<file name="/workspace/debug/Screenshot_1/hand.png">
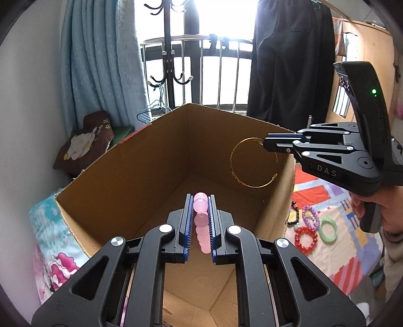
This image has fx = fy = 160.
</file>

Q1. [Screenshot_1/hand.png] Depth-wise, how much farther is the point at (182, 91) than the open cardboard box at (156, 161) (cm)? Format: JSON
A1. {"value_cm": 71.2}

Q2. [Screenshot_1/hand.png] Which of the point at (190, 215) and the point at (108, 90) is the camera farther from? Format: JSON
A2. {"value": "point at (108, 90)"}

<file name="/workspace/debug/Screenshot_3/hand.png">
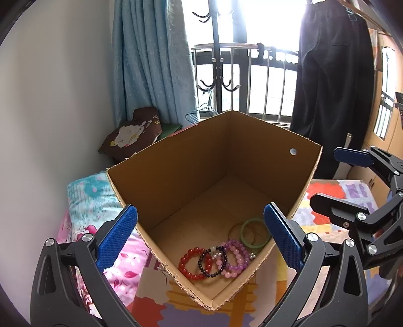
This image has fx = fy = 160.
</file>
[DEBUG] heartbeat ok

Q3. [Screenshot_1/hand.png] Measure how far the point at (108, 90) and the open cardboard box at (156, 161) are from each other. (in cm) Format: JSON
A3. {"value_cm": 72.7}

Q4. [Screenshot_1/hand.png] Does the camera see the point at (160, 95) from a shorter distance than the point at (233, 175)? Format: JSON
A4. {"value": false}

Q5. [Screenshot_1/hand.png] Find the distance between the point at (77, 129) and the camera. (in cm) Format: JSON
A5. {"value_cm": 83.7}

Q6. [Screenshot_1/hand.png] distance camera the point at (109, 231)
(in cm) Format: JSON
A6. {"value_cm": 22.6}

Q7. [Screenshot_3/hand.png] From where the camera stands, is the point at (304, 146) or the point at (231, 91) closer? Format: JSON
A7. {"value": "point at (304, 146)"}

